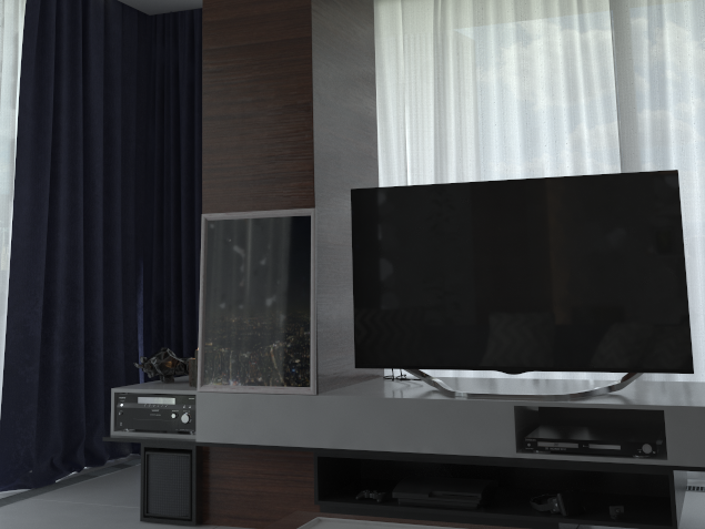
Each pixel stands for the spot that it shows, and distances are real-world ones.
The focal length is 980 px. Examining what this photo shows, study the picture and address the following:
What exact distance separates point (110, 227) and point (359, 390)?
213 centimetres

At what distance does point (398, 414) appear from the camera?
3.63 metres

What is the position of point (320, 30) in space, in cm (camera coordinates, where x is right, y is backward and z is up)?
(-13, -393, 95)

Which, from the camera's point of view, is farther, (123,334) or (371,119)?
(123,334)

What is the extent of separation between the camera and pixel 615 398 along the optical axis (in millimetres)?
3537

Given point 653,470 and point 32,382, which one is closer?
point 653,470

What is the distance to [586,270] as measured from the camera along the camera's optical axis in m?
3.61

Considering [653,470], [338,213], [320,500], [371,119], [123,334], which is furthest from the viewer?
[123,334]

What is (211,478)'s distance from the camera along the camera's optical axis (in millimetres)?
3951

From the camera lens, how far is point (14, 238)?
15.2ft

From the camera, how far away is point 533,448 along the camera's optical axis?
347cm

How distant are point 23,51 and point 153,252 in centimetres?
146

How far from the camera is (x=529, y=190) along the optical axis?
145 inches

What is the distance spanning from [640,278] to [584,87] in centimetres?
170

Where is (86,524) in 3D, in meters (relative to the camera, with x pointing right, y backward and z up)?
(-1.05, -3.97, -1.01)

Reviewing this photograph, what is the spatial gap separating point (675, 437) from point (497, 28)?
2.54m

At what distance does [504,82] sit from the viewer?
5.09 m

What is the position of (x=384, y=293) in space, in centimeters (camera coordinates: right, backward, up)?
(12, -388, -11)

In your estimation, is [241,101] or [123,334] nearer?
[241,101]

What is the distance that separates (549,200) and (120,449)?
2.98 m

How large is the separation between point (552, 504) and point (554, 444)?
0.21 metres

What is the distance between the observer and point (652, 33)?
4.76m

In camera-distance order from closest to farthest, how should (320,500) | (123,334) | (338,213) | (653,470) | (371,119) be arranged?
(653,470), (320,500), (338,213), (371,119), (123,334)
